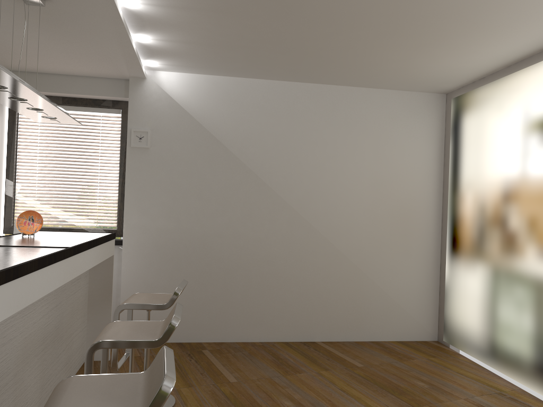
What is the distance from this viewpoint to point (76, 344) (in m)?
3.80

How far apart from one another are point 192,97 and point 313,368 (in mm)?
2885

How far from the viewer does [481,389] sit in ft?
12.5

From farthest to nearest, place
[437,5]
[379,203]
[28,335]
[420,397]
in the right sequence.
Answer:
[379,203] → [420,397] → [437,5] → [28,335]

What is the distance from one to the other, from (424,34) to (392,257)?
2.47 meters

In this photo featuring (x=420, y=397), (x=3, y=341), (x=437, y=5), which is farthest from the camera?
(x=420, y=397)

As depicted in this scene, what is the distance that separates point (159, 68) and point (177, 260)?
1.94 metres

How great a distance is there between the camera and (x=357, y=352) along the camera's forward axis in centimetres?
470

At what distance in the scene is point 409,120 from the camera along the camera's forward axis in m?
5.18

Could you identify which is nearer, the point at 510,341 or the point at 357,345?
the point at 510,341

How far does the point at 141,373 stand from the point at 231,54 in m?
3.06

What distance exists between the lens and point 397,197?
203 inches

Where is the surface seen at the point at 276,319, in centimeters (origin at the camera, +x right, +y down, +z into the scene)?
(5, 122, 494)

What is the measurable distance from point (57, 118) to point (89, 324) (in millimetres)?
1848

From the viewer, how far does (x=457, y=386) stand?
3.86 meters

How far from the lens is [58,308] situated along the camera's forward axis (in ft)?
10.7

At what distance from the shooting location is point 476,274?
4.51 metres

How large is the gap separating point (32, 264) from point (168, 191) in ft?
8.93

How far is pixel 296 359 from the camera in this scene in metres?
4.41

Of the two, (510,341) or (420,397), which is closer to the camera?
(420,397)

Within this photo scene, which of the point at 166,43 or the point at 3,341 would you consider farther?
the point at 166,43

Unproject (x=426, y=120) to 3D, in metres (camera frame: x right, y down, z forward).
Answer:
(1.72, -0.93, 5.21)

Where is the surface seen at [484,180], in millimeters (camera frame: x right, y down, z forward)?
(2016, -218, 4442)
